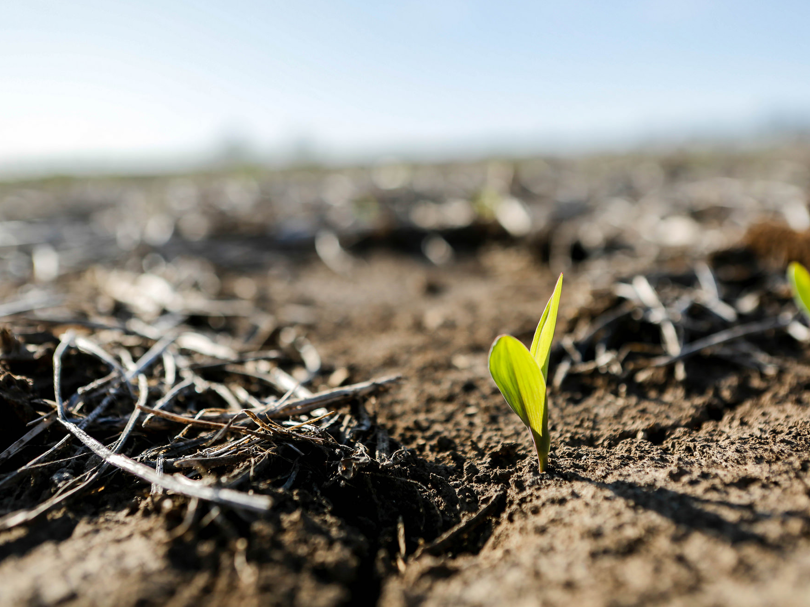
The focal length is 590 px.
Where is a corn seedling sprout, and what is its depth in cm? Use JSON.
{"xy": [528, 374], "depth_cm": 17.0}
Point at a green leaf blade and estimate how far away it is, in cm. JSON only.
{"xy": [546, 329], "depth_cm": 17.1}
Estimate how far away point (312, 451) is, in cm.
18.8
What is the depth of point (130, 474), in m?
0.18
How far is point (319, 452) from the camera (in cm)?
18.8
